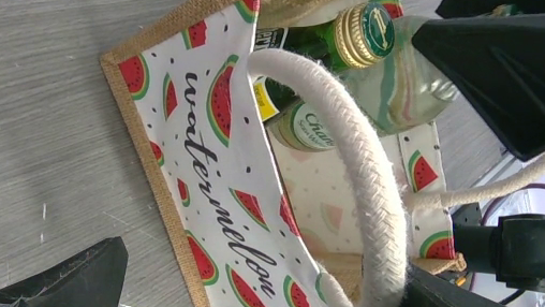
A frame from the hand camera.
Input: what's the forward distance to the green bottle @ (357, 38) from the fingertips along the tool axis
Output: Measured along the approach axis, the fingertips are short of the green bottle @ (357, 38) by 9.4 centimeters.
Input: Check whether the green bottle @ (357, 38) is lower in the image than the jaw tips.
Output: No.
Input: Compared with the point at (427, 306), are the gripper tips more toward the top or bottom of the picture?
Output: The gripper tips are nearer the top of the picture than the point at (427, 306).
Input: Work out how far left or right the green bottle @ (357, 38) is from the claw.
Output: Relative to the jaws, the side-to-side position of the green bottle @ (357, 38) is 5.1 centimeters to the right.
